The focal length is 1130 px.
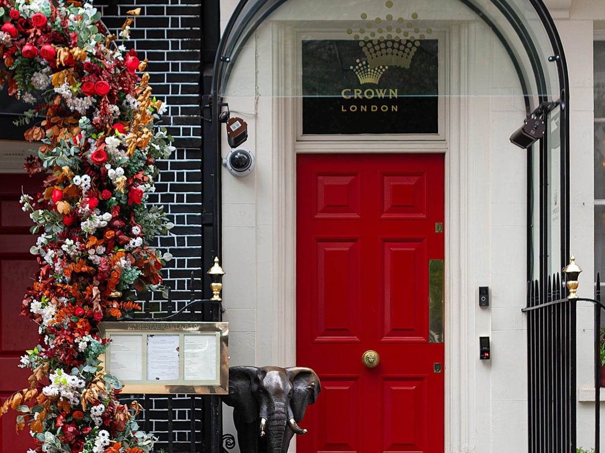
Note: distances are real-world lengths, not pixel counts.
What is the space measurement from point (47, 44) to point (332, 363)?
3238 millimetres

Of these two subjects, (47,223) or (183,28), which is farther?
(183,28)

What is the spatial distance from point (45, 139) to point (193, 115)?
1.77 metres

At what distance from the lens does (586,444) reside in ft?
25.2

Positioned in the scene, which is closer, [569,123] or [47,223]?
[47,223]

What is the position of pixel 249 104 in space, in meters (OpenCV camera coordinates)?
(-0.37, -0.84, 7.84)

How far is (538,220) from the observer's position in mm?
7773

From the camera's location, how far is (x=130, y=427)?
6.31 meters

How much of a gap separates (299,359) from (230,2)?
2.58 m

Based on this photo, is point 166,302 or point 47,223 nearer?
point 47,223

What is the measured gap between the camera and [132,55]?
6.52 meters

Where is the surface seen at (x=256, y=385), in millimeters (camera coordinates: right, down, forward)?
(-288, 1006, 7132)

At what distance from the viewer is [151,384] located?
6.49 m

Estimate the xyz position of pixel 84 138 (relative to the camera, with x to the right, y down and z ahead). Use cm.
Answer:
(-120, -48, 623)

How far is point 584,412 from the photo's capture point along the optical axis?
311 inches

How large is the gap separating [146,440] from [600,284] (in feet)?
10.4

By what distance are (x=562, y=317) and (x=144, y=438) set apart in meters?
2.60

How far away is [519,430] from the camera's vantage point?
7876 millimetres

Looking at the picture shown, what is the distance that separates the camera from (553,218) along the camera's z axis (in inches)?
304

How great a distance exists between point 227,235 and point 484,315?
1.88 meters

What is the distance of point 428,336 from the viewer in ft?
26.9
